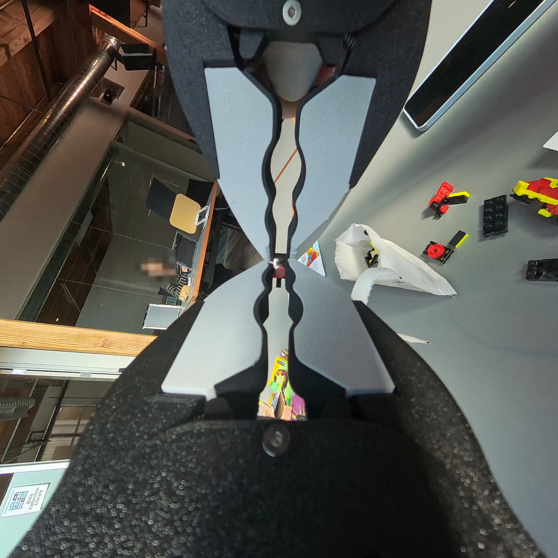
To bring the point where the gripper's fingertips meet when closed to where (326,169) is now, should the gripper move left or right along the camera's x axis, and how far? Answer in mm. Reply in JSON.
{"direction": "right", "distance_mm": 22}

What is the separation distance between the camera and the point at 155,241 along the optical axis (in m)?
4.08

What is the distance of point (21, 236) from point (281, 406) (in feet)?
14.73

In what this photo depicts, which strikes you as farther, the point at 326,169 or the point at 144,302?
the point at 144,302

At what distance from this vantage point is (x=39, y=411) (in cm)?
417.4

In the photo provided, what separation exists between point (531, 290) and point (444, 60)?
0.32 meters

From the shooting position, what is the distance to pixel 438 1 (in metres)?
0.35

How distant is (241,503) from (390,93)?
0.13 meters

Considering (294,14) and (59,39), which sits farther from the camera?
(59,39)

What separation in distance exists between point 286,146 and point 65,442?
252.01 inches

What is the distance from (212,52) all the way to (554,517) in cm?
32.3

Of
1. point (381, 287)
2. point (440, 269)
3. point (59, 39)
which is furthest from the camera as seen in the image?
point (59, 39)

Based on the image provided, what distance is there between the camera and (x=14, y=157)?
2.62 metres

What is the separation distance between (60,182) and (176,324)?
5141mm

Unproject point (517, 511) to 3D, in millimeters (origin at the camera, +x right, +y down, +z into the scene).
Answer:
(172, 167, 169)

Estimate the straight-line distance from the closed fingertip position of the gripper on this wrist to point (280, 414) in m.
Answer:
0.34

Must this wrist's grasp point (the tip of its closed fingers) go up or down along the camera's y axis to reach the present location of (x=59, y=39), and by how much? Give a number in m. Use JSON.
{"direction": "up", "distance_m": 3.816}

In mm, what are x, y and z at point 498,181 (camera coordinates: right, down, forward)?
(215, -95, 229)

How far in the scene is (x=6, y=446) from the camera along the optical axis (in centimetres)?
369.1

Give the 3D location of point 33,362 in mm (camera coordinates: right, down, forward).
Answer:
(-2862, 970, 2727)

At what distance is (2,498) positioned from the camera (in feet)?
7.57

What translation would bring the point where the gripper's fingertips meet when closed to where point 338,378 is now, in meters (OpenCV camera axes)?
(0.017, 0.037, -0.078)

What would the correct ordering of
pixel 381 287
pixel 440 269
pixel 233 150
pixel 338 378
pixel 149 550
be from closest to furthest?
pixel 149 550 → pixel 338 378 → pixel 233 150 → pixel 440 269 → pixel 381 287

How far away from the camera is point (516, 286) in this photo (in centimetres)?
19.9

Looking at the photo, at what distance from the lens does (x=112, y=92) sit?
460.7 cm

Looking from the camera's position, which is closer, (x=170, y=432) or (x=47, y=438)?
(x=170, y=432)

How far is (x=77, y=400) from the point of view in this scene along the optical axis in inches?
193.50
